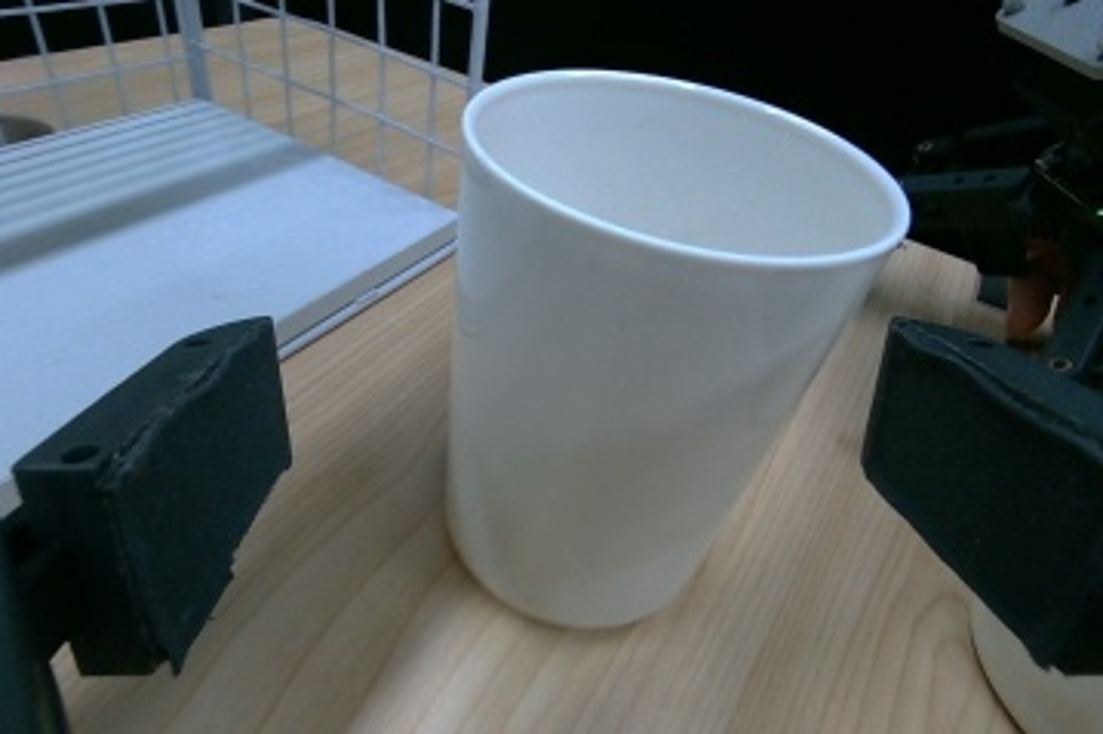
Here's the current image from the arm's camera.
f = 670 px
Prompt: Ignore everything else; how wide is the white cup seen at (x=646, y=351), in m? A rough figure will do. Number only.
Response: 0.06

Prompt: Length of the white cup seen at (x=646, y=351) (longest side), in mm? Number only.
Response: 112

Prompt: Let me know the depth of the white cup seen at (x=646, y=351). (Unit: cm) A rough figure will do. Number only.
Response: 10

